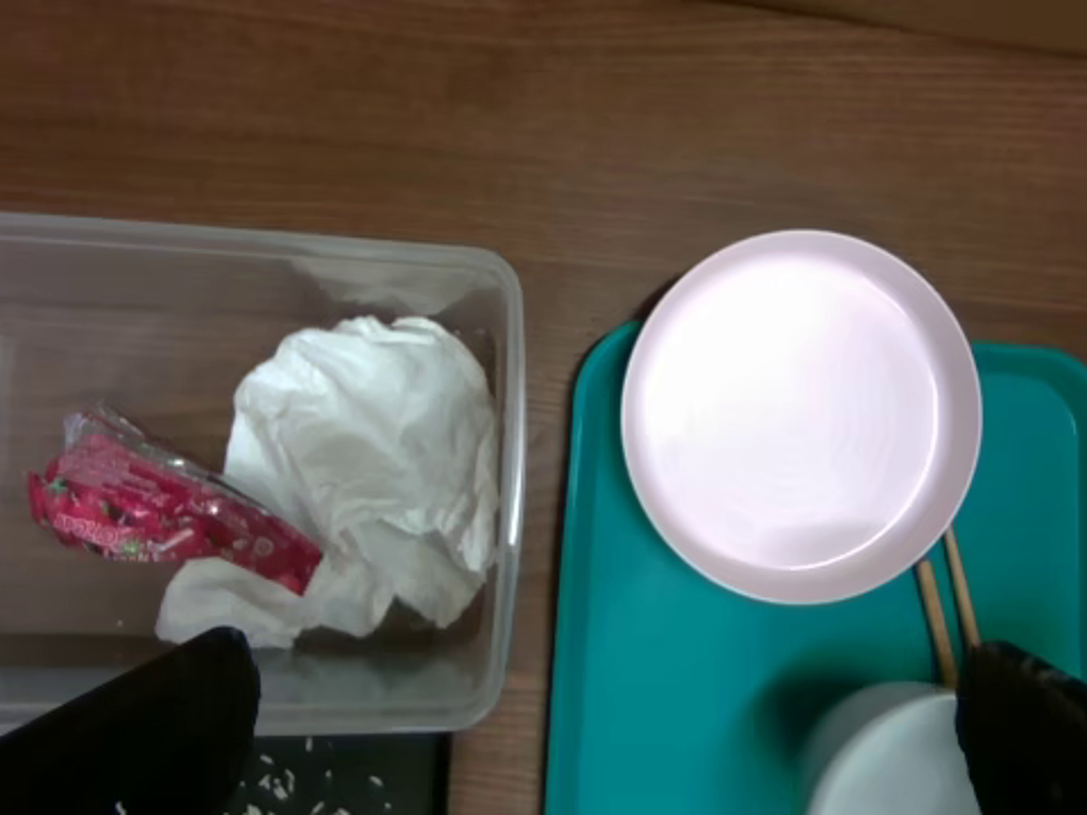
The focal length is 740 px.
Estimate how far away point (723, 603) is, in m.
0.383
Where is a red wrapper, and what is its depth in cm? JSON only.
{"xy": [127, 501], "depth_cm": 32.6}
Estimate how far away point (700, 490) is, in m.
0.379
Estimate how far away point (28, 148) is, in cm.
37.0
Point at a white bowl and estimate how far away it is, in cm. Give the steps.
Pixel: (802, 395)
Endpoints: (801, 232), (801, 603)
Size in the image = 603 - 232 = 371 px
Real size: about 18.9 cm
Distance = focal length * real size / size in the image = 740 * 18.9 / 371 = 37.7 cm
